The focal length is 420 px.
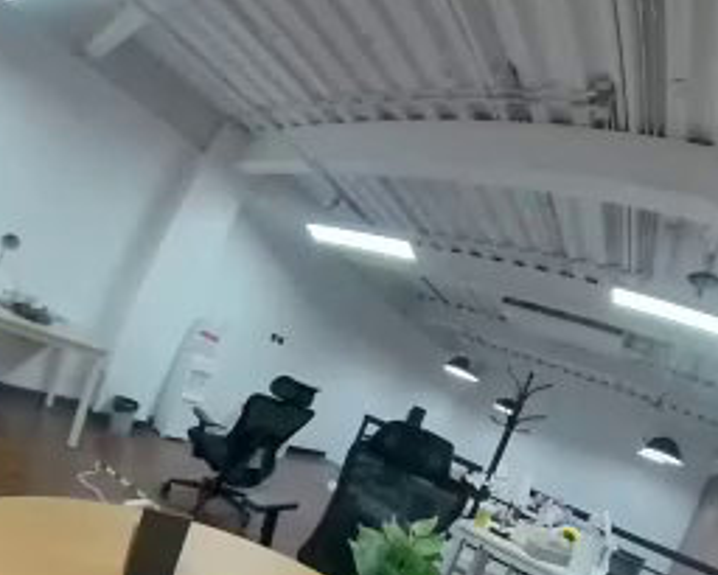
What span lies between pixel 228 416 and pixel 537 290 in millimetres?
3895

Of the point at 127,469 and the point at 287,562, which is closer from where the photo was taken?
the point at 287,562

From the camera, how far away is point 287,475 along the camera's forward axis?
4.432 m

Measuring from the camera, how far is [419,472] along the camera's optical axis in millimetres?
1484

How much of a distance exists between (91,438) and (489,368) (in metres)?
4.382

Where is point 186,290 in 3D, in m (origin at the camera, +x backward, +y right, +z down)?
(-4.284, -1.688, -0.022)

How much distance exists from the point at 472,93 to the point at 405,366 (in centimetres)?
392.5

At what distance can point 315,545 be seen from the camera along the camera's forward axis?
1416 mm

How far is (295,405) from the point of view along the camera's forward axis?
276.5 cm

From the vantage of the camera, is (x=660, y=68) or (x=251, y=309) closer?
(x=660, y=68)

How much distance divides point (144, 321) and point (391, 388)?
3189mm

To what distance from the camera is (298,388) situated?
8.987 feet

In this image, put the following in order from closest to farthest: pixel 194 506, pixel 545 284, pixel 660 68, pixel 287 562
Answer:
pixel 287 562, pixel 660 68, pixel 194 506, pixel 545 284

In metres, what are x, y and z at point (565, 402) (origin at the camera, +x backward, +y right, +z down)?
(-4.873, 2.634, 1.389)

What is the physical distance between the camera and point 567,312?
13.391 ft

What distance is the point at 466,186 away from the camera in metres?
3.602

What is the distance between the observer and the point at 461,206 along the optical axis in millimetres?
3946

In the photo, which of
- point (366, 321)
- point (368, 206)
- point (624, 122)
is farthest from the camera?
point (366, 321)

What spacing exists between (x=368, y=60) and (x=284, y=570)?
2870 millimetres

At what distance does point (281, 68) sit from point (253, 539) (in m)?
3.369

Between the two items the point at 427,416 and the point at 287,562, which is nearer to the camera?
the point at 287,562

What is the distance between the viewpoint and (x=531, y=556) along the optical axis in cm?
177.6

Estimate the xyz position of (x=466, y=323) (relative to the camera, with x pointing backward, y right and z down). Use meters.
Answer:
(-5.553, 1.416, 0.448)
